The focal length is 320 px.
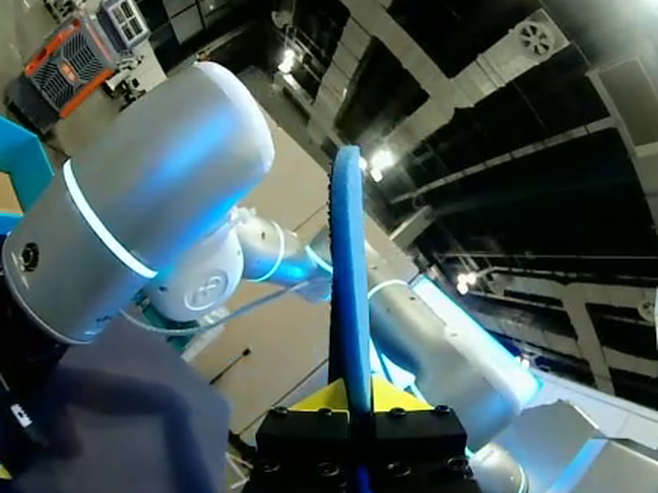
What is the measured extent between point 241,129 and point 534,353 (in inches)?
361.59

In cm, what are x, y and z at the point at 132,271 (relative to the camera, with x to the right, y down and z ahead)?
(-11.0, 1.3, 15.4)

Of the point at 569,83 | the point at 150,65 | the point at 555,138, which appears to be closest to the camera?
the point at 569,83

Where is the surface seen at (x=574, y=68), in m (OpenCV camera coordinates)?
(3.501, -2.701, 3.123)

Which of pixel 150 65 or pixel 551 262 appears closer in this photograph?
pixel 551 262

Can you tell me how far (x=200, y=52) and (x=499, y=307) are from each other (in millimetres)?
10640

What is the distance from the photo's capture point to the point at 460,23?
403.8 cm

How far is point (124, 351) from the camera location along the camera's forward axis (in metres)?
0.642

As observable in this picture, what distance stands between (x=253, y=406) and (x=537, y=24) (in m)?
5.705

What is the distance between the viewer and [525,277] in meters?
6.298

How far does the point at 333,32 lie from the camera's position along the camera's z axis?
19.828 feet

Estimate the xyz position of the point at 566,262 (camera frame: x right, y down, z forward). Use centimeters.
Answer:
(473.5, 29.7, 512.9)

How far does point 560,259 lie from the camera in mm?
5242

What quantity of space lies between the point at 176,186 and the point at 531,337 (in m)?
8.845

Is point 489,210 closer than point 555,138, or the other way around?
point 555,138

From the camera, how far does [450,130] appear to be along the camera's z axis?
574.9 centimetres

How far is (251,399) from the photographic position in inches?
77.92

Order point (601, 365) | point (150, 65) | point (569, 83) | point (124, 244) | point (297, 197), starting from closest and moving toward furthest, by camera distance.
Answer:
1. point (124, 244)
2. point (297, 197)
3. point (569, 83)
4. point (601, 365)
5. point (150, 65)

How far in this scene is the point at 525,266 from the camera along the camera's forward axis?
6.170 metres

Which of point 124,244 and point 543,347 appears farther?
point 543,347

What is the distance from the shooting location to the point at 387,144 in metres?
7.203

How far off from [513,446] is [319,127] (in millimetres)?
8905

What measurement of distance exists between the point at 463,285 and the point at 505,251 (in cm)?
194.4
